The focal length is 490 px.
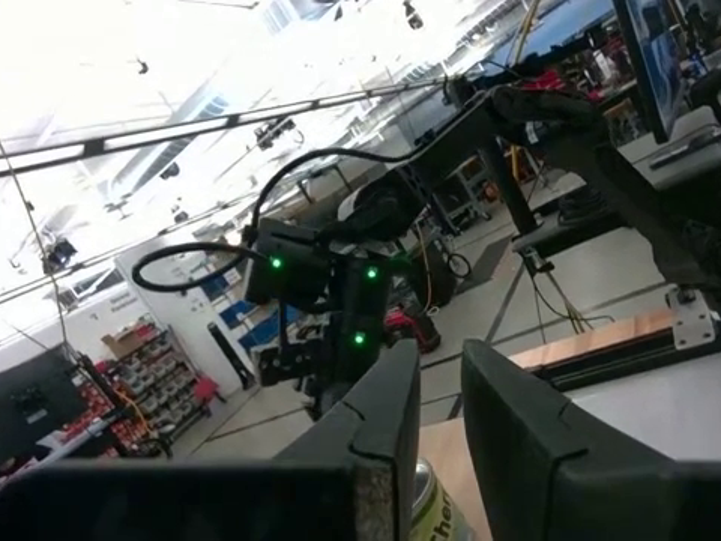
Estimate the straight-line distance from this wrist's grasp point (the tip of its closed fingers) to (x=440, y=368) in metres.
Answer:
3.424

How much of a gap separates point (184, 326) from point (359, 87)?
3.239 meters

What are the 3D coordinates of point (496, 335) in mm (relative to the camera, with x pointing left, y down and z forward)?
(-944, 453, 3309)

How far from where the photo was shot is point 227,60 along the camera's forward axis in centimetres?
455.5

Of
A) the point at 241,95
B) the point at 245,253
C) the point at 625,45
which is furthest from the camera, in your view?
the point at 241,95

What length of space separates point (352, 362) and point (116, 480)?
387 mm

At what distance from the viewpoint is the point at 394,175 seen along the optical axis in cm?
43.9

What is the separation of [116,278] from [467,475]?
539.8 centimetres

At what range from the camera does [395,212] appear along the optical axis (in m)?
0.428

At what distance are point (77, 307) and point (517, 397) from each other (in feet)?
18.484

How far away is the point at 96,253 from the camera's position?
198.95 inches

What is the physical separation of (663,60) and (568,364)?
0.708 meters

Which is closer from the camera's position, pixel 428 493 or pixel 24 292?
pixel 428 493

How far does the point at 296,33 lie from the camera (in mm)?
4852

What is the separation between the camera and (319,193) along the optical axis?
556.2 centimetres

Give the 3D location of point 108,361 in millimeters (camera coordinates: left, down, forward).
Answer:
(2483, 902, 4979)

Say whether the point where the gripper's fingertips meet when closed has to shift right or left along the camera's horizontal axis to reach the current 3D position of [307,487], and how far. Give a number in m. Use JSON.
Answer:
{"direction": "left", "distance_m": 0.022}

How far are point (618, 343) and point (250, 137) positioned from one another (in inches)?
207.37

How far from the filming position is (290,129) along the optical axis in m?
5.446

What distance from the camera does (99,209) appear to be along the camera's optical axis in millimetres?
5104

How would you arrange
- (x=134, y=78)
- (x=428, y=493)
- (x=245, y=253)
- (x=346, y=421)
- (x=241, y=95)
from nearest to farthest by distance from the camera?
(x=346, y=421) → (x=428, y=493) → (x=245, y=253) → (x=134, y=78) → (x=241, y=95)

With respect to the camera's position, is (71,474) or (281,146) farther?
(281,146)

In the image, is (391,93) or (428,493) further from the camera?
(391,93)

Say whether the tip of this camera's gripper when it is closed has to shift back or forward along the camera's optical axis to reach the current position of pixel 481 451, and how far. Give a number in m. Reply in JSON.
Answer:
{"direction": "back", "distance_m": 0.022}

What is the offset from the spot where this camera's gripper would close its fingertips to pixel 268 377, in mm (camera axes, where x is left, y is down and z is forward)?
(95, 70, 304)

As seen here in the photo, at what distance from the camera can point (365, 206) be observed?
42.8 centimetres

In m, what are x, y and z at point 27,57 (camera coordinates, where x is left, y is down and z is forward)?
(2.268, -1.455, 3.486)
